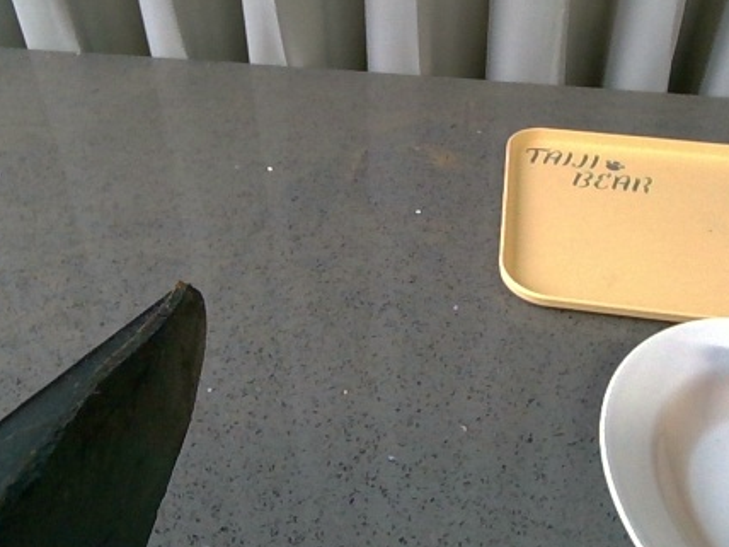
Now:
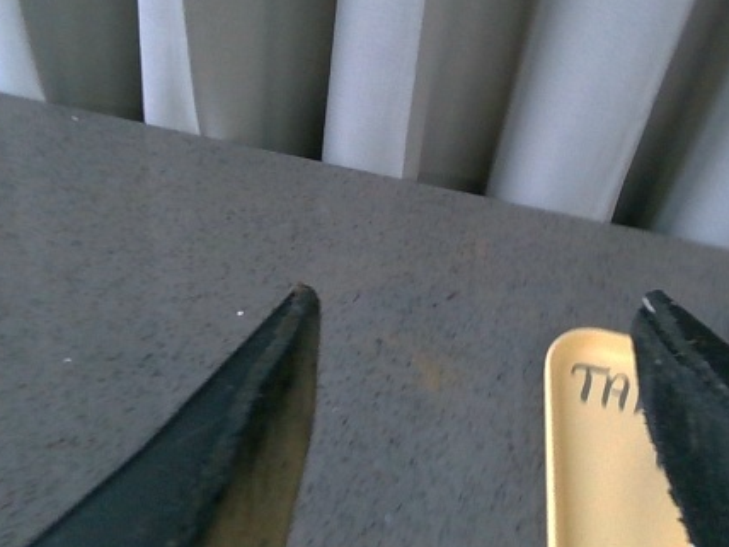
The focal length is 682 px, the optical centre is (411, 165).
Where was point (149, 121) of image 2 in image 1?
[253, 62]
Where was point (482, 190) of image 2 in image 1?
[477, 79]
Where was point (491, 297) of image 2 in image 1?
[478, 125]
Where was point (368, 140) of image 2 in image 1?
[395, 52]
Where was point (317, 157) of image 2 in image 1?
[364, 69]
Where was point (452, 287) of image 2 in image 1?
[453, 123]
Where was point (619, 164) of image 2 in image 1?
[556, 39]
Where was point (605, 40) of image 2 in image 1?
out of view
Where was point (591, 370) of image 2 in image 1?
[538, 150]
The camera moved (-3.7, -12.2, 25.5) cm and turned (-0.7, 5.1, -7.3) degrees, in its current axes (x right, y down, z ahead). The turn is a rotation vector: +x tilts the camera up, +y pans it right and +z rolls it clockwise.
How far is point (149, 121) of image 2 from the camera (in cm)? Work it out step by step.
Match in image 1: (253, 62)
Lens distortion: small
With the camera's turn undone = (253, 62) rotated by (0.7, -5.1, 7.3) degrees = (203, 27)
Disparity in y = 27 - 121 = -94 px
Pixels from centre = 27 - 165 = -138 px
Depth = (focal length * move down - pixels from centre * move ahead) / disparity = (682 * (-12.2) - (-138) * 25.5) / (-94) = (-8320.4 - (-3519)) / (-94) = -4801.4 / (-94) = 51.1 cm
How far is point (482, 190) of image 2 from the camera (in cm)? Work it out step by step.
Match in image 1: (477, 79)
Lens distortion: small
With the camera's turn undone = (477, 79) rotated by (0.7, -5.1, 7.3) degrees = (427, 76)
Disparity in y = 76 - 190 = -114 px
Pixels from centre = 76 - 165 = -89 px
Depth = (focal length * move down - pixels from centre * move ahead) / disparity = (682 * (-12.2) - (-89) * 25.5) / (-114) = (-8320.4 - (-2269.5)) / (-114) = -6050.9 / (-114) = 53.1 cm
